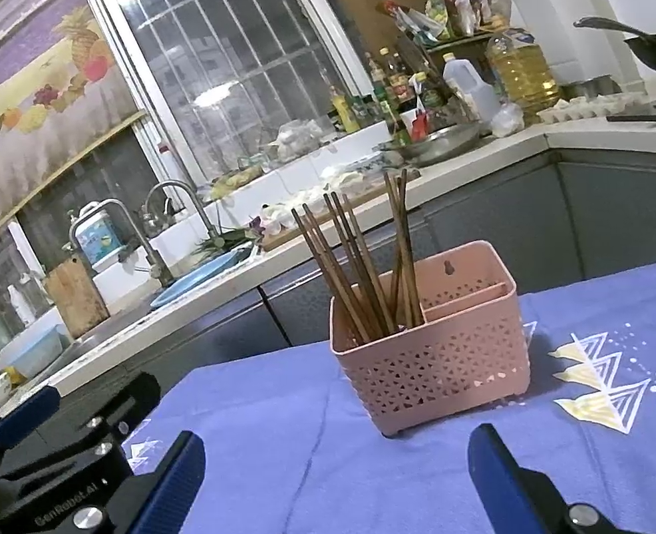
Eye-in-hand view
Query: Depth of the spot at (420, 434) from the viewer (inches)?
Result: 13.5
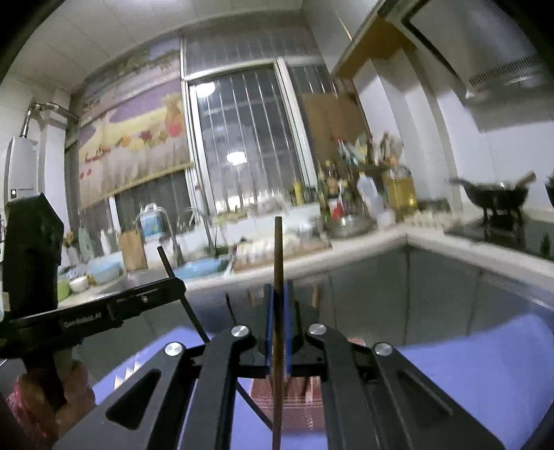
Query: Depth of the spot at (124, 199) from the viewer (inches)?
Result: 47.6
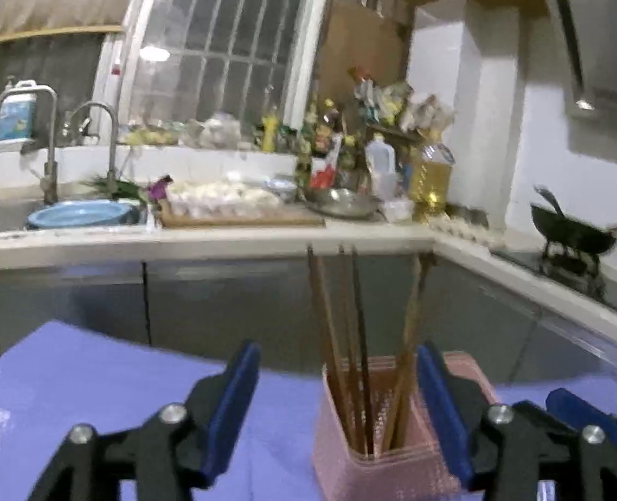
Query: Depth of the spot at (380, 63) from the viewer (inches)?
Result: 52.8
